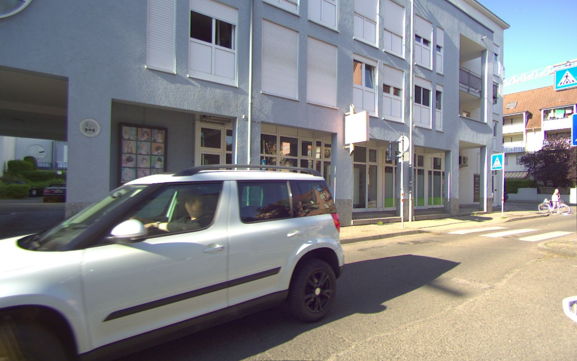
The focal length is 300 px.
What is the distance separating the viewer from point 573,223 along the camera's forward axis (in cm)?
1305

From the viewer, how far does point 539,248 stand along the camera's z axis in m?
7.19

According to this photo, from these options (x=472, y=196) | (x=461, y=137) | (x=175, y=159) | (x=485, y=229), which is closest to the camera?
(x=175, y=159)

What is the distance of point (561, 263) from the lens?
5848mm

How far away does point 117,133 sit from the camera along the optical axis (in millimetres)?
8394

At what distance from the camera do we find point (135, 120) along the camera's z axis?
28.7ft

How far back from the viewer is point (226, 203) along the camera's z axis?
2898 mm

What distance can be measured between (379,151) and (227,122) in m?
8.34

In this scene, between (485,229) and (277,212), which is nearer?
(277,212)

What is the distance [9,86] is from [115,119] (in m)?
2.58

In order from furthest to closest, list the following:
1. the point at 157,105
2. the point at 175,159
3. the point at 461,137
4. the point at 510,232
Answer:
the point at 461,137 > the point at 510,232 > the point at 175,159 > the point at 157,105

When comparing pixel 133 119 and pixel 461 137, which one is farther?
pixel 461 137

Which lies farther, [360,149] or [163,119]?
[360,149]

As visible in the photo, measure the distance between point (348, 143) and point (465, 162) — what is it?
13.3 metres

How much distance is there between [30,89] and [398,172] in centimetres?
1320

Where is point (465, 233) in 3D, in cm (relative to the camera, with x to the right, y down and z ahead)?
(608, 169, 1029)

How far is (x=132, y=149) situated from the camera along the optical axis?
8.62 metres

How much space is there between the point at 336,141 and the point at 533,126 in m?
43.1

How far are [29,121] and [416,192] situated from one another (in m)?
18.4

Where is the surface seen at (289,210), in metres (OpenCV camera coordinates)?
(-0.01, 0.28, 3.13)

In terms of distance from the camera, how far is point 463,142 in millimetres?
17328

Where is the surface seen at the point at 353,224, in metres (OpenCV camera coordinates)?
(0.81, 0.52, 3.82)

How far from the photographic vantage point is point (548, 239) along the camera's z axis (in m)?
7.89
